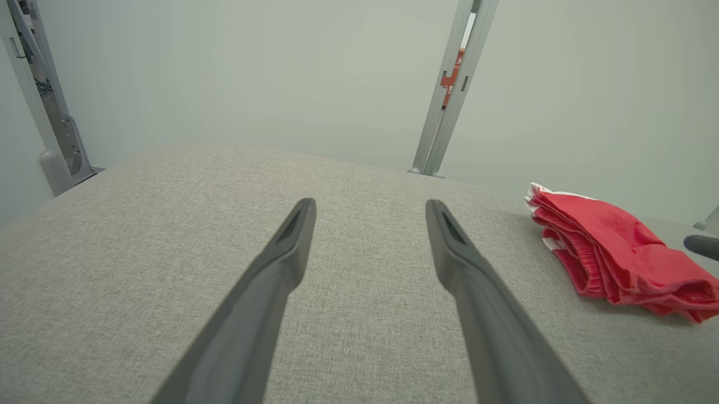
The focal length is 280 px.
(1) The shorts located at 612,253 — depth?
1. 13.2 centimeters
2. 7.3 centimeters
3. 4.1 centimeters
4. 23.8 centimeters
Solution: 4. 23.8 centimeters
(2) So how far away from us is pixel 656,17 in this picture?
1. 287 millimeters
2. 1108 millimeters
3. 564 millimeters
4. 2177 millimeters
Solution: 3. 564 millimeters
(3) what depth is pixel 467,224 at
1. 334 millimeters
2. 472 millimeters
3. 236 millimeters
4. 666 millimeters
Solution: 1. 334 millimeters
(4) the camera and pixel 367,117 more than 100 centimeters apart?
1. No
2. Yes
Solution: 1. No
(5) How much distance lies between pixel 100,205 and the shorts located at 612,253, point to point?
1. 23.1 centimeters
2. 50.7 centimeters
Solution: 2. 50.7 centimeters
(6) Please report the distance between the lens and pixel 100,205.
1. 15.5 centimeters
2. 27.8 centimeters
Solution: 2. 27.8 centimeters
